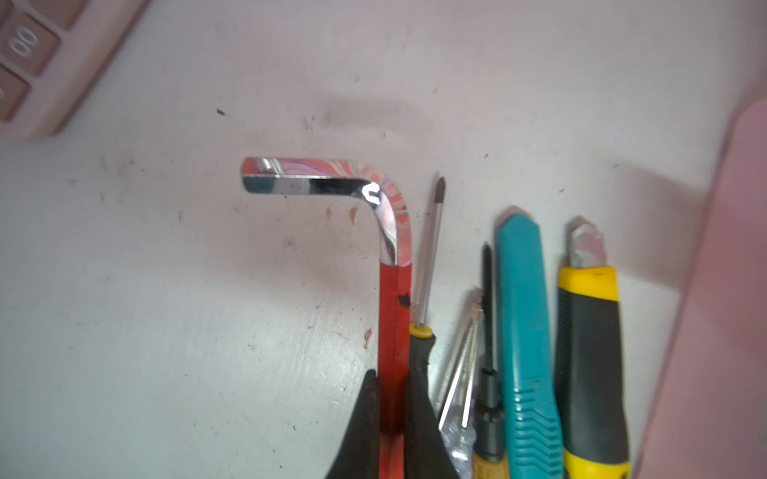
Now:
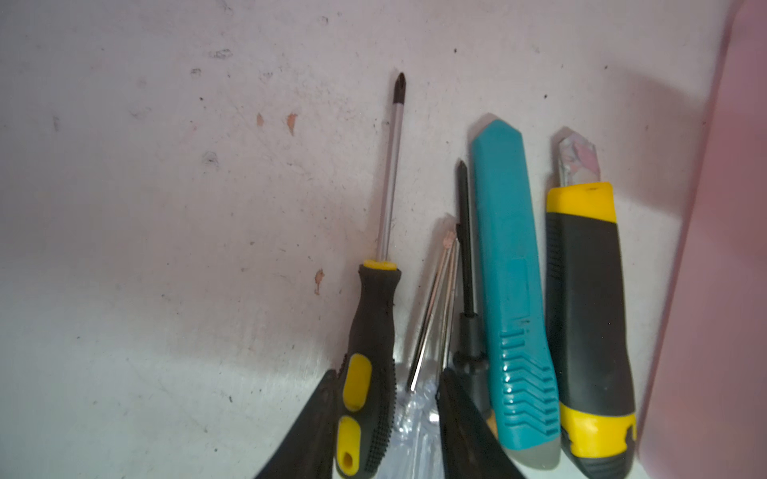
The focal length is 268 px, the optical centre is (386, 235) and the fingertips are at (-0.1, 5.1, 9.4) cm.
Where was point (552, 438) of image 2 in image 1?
[555, 477]
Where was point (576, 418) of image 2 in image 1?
[577, 462]
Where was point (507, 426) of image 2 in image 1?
[517, 466]
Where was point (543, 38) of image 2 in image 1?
[561, 144]
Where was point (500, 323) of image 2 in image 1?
[515, 381]
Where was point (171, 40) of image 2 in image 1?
[266, 154]
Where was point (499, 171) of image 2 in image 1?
[519, 257]
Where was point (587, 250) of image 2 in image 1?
[591, 324]
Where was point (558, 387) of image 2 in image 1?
[562, 436]
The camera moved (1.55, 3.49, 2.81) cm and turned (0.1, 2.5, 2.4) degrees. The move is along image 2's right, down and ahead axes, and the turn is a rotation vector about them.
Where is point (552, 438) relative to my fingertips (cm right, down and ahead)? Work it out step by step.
Match in image 1: (555, 477)
Lens distortion: small, but non-square pixels can throw off triangulation
Estimated depth ~ 12.9 cm
Right of the camera ~ 8.0 cm
Down from the camera ~ 9.2 cm
From the fingertips = (right, down, depth) - fingertips = (8.0, 9.2, 12.9) - (-0.1, 5.1, 9.4) = (8.1, 4.1, 3.5) cm
Between the fingers? no
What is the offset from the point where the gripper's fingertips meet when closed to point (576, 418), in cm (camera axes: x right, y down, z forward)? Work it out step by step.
Match in image 1: (577, 462)
Lens distortion: small, but non-square pixels can throw off triangulation
Estimated depth ~ 12.8 cm
Right of the camera ~ 9.1 cm
Down from the camera ~ 8.2 cm
From the fingertips = (right, down, depth) - fingertips = (9.1, 8.2, 12.8) - (-0.1, 5.1, 9.4) = (9.2, 3.1, 3.4) cm
Between the fingers? no
